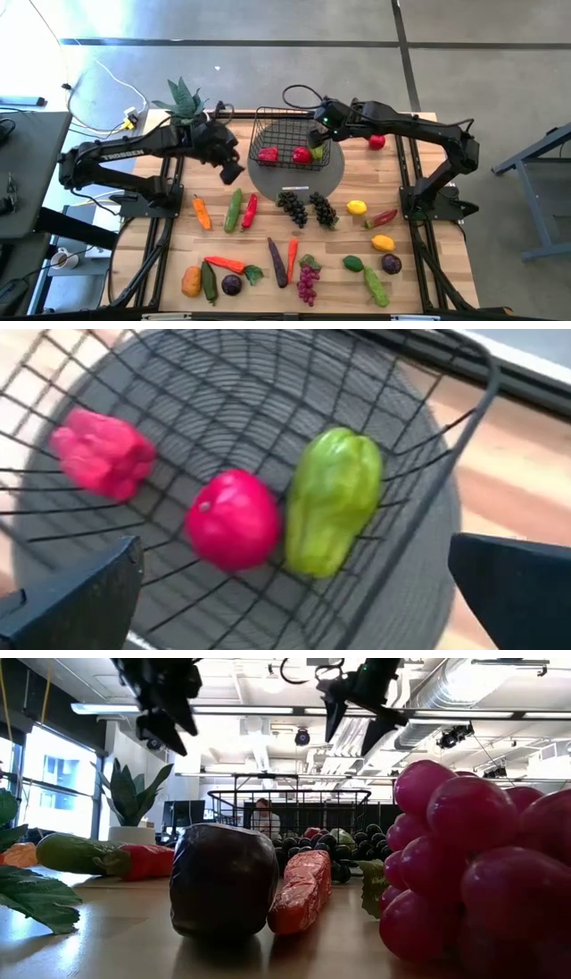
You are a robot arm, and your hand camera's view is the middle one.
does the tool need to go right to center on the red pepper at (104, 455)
No
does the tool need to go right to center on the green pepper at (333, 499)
Yes
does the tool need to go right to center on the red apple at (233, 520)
No
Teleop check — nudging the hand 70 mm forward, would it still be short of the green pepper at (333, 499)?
Yes
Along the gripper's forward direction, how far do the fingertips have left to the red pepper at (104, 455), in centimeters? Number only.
19.4
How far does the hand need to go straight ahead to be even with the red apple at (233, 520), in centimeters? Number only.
15.2
